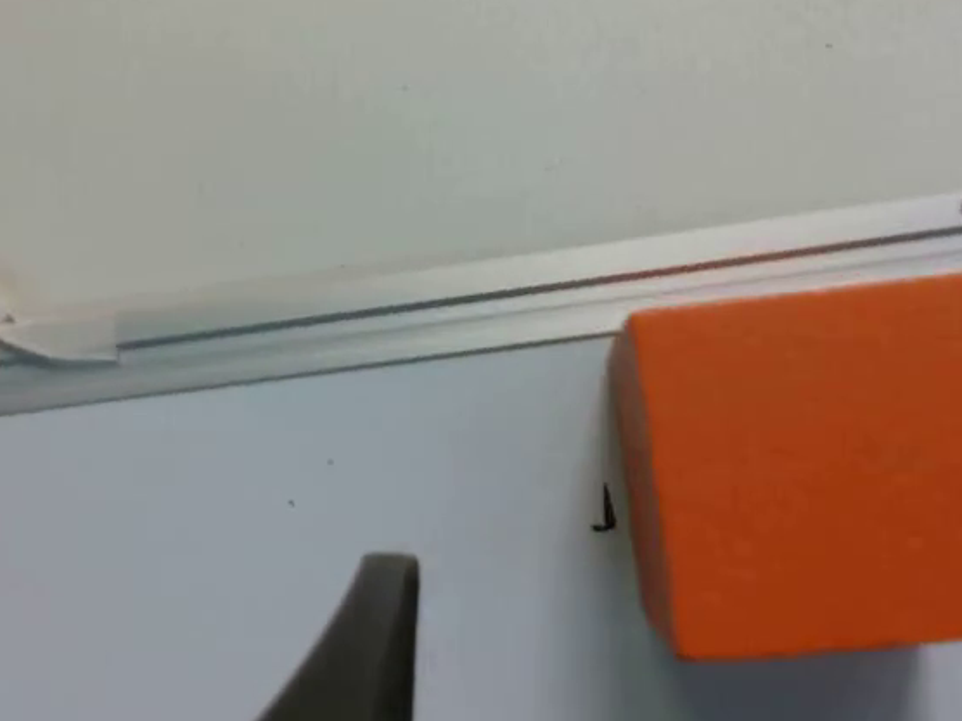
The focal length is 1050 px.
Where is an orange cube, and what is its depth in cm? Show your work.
Position in the image: (817, 469)
Edges: (797, 294), (834, 650)
Span in pixels = sqrt((834 - 797)^2 + (650 - 294)^2) = 358 px
True span ≈ 4.8 cm
Distance from the camera = focal length * true span / span in pixels = 1050 * 4.8 / 358 = 14.1 cm
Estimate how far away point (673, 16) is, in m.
0.21
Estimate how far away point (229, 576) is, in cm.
20.2
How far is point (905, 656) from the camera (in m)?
0.19
